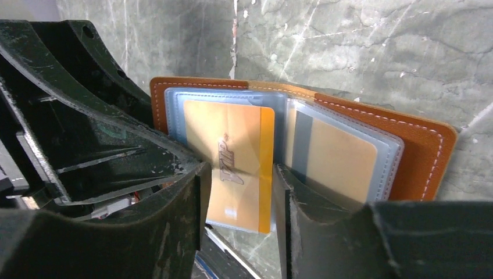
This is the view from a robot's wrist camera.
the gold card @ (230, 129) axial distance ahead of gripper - 12mm
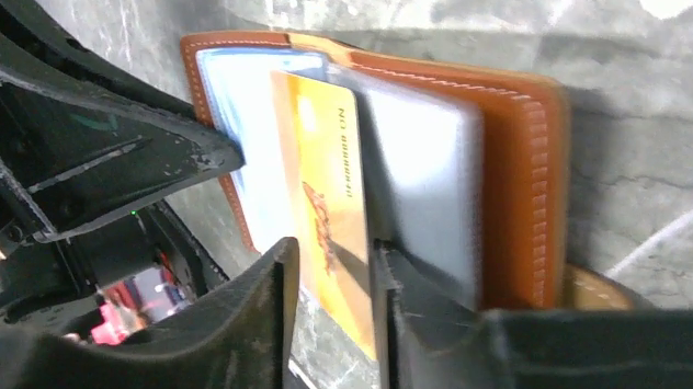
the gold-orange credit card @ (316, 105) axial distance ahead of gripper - 23mm
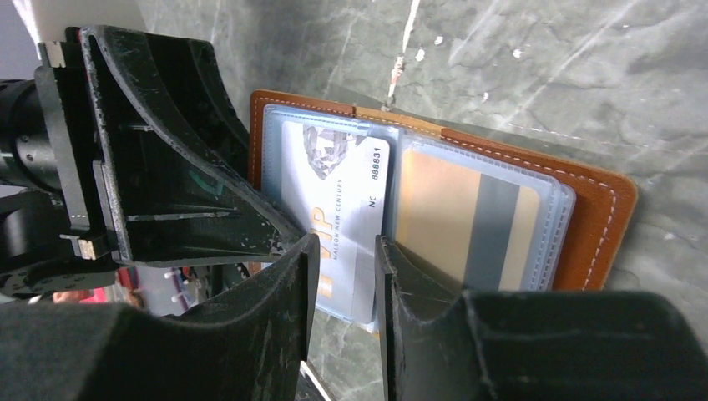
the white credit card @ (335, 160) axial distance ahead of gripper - 27mm
